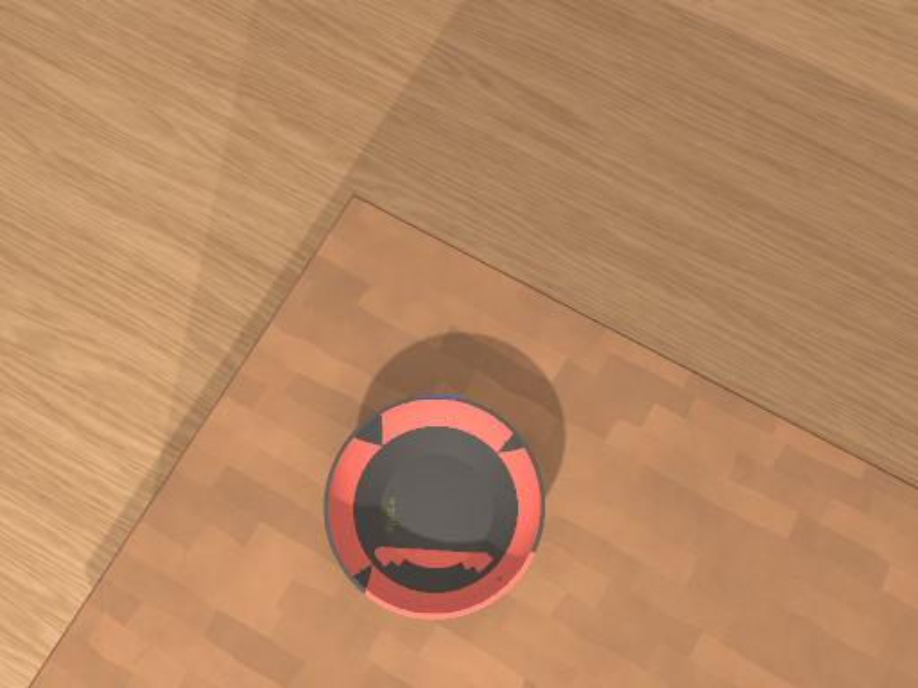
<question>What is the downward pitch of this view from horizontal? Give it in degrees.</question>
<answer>~73 deg</answer>
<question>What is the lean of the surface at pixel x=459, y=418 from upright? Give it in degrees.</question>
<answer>~27 deg</answer>
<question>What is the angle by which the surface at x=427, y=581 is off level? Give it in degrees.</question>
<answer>~52 deg</answer>
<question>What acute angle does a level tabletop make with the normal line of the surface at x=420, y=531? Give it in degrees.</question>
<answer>~90 deg</answer>
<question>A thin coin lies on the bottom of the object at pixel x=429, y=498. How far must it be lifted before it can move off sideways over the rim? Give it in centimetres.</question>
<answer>~3.8 centimeters</answer>
